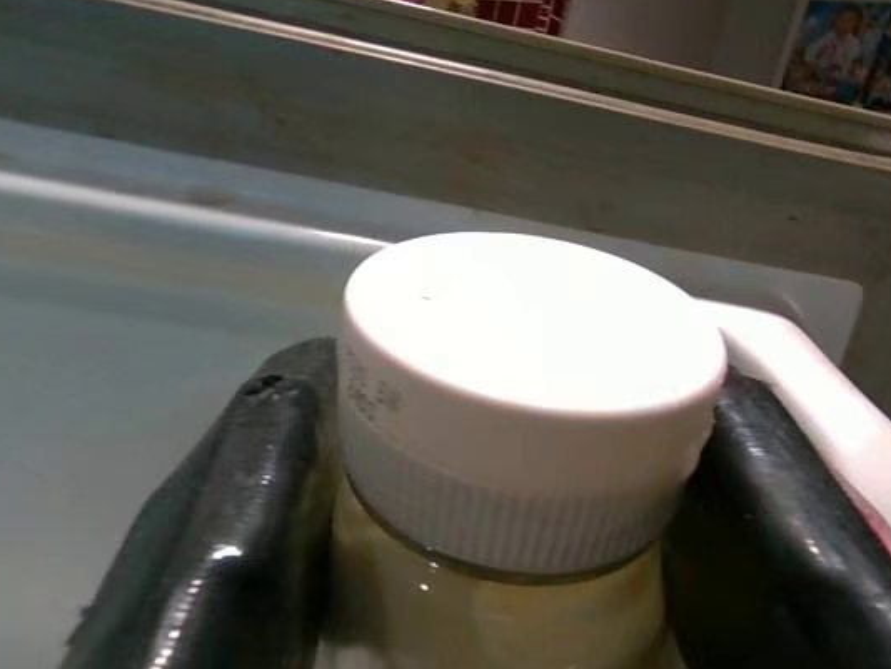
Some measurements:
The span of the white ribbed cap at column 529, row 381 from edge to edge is 3.5 centimeters.
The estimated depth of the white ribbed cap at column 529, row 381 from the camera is 5.8 centimeters.
